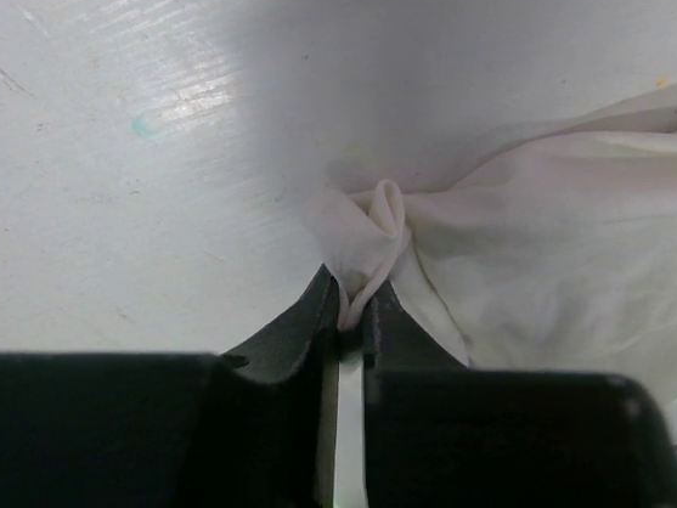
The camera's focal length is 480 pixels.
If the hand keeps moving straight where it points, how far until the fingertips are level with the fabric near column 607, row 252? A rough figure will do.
21 millimeters.
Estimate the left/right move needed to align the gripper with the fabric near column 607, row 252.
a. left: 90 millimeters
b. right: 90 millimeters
b
